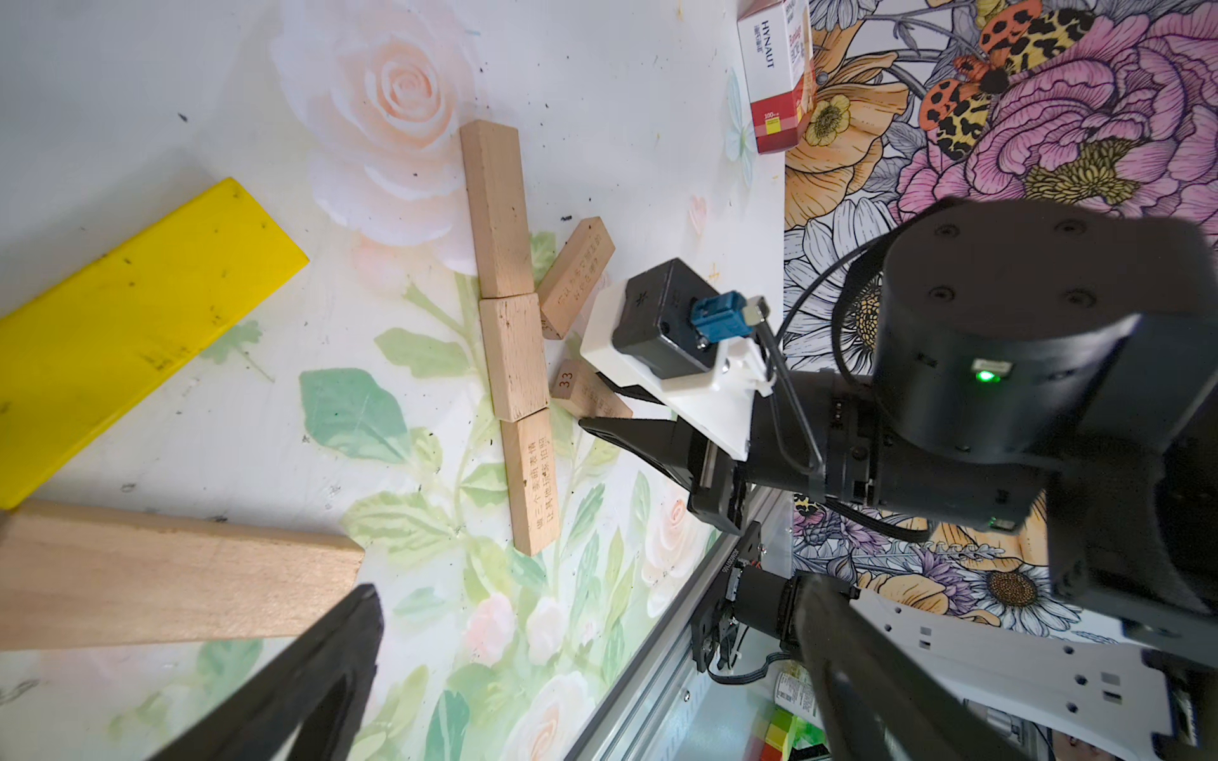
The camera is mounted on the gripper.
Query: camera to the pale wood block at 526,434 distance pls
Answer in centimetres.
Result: Looks like 22.8cm.
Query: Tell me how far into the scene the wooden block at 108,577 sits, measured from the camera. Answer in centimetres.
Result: 11.3cm.
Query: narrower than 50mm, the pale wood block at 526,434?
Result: yes
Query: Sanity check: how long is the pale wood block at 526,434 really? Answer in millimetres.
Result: I make the pale wood block at 526,434 about 74mm.
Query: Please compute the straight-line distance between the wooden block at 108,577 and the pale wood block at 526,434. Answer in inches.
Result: ~5.9in
